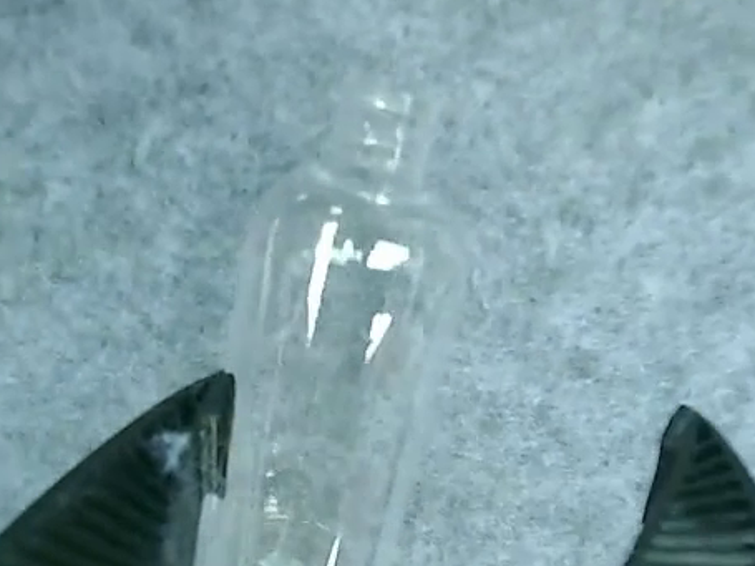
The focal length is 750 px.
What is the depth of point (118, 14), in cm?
14.2
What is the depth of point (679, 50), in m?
0.14
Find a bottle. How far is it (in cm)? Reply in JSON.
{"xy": [350, 273], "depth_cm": 16.1}
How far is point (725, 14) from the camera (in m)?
0.14
